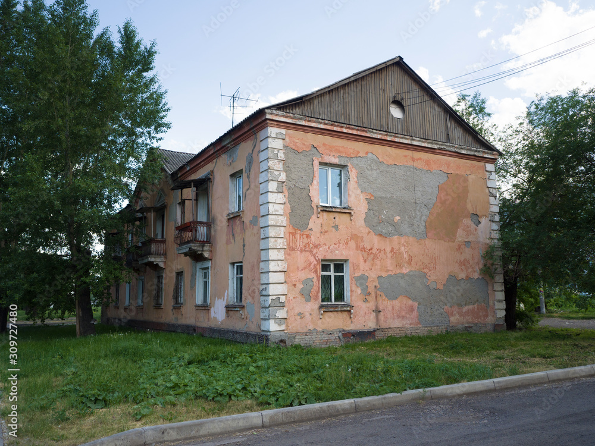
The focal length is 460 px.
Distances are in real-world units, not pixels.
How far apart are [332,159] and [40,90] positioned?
9.82 m

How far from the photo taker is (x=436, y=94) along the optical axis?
16172 millimetres

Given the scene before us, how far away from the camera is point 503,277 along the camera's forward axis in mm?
16266

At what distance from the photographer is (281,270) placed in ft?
40.0

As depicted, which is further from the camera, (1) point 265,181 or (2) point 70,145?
(2) point 70,145

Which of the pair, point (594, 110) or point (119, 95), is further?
point (119, 95)

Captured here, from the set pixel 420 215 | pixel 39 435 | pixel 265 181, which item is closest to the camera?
pixel 39 435

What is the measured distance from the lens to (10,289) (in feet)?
50.0

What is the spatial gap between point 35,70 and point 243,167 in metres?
7.81

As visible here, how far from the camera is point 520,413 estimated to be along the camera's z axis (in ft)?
18.9

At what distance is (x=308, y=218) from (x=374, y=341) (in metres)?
3.96

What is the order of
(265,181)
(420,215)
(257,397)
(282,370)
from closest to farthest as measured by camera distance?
1. (257,397)
2. (282,370)
3. (265,181)
4. (420,215)

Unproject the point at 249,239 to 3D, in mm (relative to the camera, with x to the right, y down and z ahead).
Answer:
(-1414, 477, 13281)

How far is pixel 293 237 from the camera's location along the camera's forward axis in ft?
41.3

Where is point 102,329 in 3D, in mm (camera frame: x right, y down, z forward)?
(-9497, 5205, 22203)

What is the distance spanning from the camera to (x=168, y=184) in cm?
1992

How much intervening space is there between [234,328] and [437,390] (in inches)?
311

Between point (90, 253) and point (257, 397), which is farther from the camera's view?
point (90, 253)

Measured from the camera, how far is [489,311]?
15.8m

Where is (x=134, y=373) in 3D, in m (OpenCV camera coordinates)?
(-2.83, 2.60, 7.88)

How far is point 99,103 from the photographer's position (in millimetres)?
16250

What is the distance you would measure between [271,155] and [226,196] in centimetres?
288

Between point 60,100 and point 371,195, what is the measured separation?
35.3 ft
